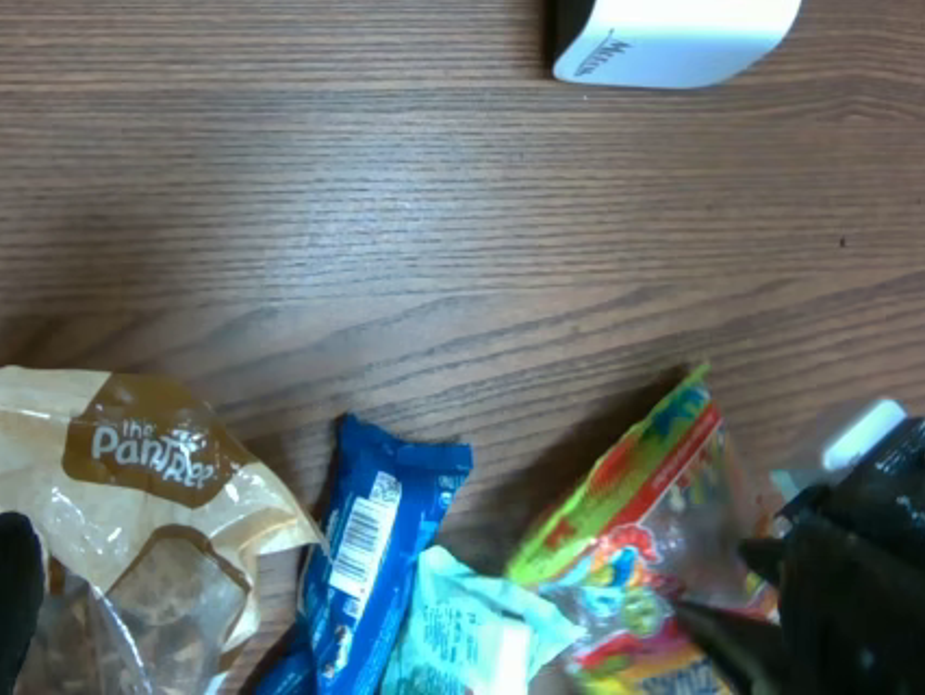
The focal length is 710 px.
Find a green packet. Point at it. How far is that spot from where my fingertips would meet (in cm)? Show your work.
Where the fingertips would meet: pixel (395, 556), depth ≈ 9.5 cm
Green packet: pixel (483, 633), depth ≈ 28.5 cm
Forward = object depth - fingertip depth = 28.5 - 9.5 = 19.0 cm
Right of the fingertips ≈ 3.4 cm
Down from the fingertips ≈ 9.9 cm
Total distance = √(forward² + right² + down²) = √(19.0² + 3.4² + 9.9²) = 21.7 cm
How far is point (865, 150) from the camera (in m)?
0.361
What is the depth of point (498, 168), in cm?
32.0
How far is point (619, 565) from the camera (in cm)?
29.3
